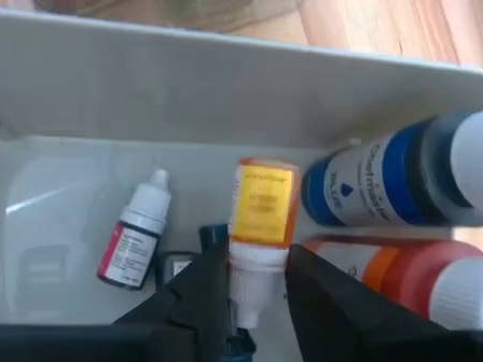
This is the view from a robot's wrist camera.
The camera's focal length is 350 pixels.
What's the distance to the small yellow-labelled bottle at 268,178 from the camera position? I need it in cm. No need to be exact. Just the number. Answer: 9
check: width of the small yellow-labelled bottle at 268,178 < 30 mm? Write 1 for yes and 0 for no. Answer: 1
